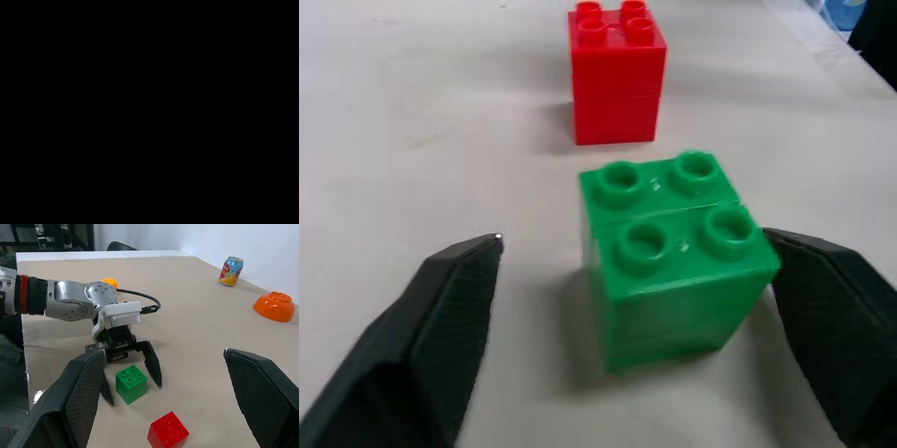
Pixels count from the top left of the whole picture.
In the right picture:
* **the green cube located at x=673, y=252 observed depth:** 7.1 centimetres
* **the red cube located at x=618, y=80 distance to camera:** 12.4 centimetres
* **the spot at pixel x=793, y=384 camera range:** 8.3 centimetres
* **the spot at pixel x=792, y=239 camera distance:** 8.9 centimetres
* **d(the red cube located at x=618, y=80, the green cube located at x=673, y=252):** 7.6 centimetres
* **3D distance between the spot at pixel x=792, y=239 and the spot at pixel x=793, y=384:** 3.3 centimetres
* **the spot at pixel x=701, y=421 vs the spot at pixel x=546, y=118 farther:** The spot at pixel x=546, y=118
